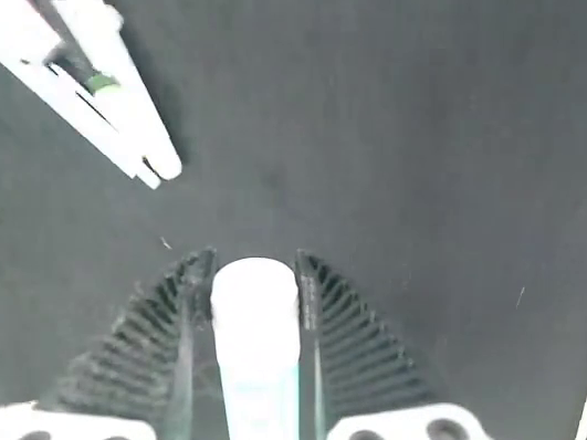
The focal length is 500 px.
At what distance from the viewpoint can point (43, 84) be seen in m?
0.21

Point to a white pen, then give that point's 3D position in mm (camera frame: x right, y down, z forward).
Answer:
[255, 320], at (-9, 24, 120)

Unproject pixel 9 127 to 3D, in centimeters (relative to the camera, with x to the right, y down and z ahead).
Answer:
(-12.2, -4.0, 21.3)

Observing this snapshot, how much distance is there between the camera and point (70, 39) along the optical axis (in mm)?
202

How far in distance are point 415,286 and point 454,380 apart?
0.06 m

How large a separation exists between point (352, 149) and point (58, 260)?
5.78 inches

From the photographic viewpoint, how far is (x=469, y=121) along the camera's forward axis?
0.771 feet

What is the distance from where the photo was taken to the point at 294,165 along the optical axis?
0.23 metres

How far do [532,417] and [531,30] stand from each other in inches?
8.37

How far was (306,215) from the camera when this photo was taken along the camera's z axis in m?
0.24

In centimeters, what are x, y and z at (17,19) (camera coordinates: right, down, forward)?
(-11.0, -8.0, 19.4)

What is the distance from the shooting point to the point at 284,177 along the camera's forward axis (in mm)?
234

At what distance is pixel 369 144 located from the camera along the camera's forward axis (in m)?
0.23

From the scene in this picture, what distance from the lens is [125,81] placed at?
204 millimetres

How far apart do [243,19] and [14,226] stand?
139mm
